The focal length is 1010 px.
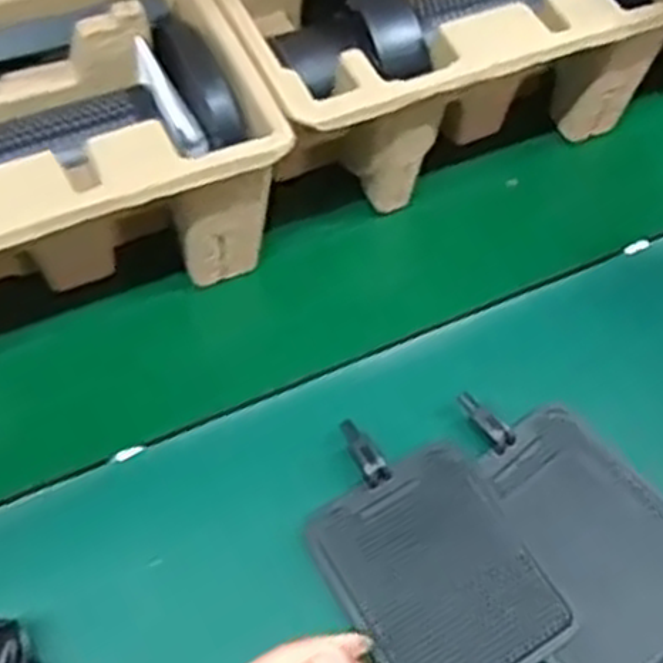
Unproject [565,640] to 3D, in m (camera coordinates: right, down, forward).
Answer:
(0.094, 0.123, 0.408)

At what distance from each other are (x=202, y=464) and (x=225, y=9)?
0.684 feet

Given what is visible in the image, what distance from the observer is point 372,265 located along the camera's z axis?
1.769 feet

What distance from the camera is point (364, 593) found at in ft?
1.383

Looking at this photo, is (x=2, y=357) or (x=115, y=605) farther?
(x=2, y=357)

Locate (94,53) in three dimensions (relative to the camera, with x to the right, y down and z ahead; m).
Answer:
(-0.106, -0.125, 0.452)

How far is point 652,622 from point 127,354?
0.269 m

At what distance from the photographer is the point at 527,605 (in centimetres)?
41.5

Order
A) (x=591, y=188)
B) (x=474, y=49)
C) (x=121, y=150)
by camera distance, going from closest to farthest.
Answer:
(x=121, y=150) → (x=474, y=49) → (x=591, y=188)

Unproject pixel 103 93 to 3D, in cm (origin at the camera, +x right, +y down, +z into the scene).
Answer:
(-10.5, -11.0, 46.6)

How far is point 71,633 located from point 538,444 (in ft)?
0.690

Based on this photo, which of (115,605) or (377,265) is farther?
(377,265)

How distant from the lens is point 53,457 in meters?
0.483

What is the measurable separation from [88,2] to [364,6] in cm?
13.0

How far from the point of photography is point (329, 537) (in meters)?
0.433

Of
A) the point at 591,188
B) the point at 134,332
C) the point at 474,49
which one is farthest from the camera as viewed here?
the point at 591,188

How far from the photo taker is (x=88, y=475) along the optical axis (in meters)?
0.458

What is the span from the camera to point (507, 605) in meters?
0.416

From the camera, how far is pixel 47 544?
43.7 centimetres

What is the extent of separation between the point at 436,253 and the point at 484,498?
159 millimetres

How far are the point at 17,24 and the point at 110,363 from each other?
0.539ft

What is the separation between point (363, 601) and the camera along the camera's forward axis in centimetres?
42.0

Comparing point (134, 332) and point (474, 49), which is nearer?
point (474, 49)
